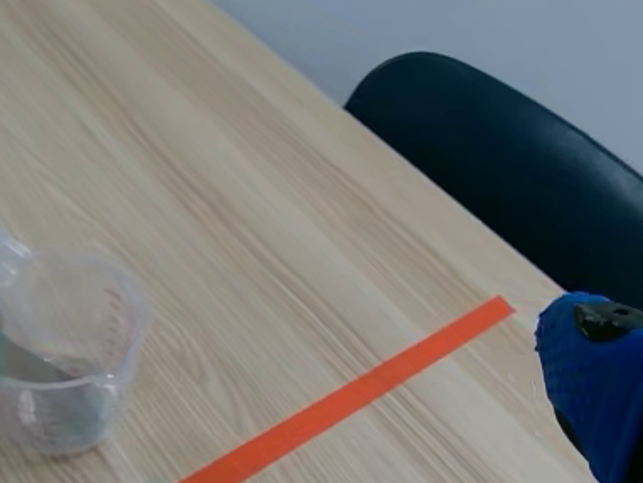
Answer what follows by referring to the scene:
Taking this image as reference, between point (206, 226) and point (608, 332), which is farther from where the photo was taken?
point (206, 226)

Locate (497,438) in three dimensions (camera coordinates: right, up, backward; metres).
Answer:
(0.119, -0.133, -0.434)

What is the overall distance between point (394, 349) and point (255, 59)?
405 millimetres

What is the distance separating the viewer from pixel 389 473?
398 mm

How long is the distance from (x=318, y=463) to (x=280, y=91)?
428 mm

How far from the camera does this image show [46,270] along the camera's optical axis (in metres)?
0.363

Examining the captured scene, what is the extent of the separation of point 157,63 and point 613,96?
28.39 inches

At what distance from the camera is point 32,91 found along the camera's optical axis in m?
0.615

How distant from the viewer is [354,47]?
97.6 cm

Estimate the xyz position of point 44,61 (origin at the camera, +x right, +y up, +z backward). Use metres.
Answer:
(-0.269, 0.174, -0.655)

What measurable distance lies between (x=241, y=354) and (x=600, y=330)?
36.6 cm

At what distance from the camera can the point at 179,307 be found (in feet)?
1.520

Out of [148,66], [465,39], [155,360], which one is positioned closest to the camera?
[155,360]

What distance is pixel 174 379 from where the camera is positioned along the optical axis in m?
0.417

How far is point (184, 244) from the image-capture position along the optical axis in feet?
1.671

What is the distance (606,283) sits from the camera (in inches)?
22.51

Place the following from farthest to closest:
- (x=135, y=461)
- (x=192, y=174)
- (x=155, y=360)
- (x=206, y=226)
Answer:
(x=192, y=174), (x=206, y=226), (x=155, y=360), (x=135, y=461)

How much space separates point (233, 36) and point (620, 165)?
44.1 cm

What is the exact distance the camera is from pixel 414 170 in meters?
0.649

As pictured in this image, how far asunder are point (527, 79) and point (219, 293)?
28.59 inches

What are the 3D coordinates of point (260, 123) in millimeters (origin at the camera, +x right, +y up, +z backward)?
(-60, 113, -653)

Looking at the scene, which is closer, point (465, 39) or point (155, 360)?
point (155, 360)
